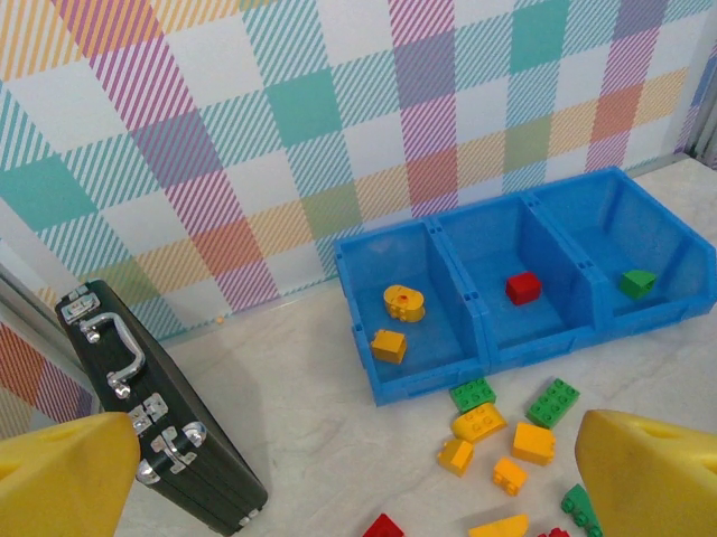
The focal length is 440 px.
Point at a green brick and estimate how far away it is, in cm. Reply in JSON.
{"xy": [635, 282], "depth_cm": 61.8}
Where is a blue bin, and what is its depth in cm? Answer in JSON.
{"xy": [584, 229], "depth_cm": 74.0}
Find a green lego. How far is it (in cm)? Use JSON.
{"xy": [558, 397], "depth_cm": 54.1}
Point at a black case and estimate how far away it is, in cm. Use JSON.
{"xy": [193, 464], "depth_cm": 38.9}
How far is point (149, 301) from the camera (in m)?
0.710
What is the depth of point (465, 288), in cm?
56.6
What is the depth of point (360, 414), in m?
0.592
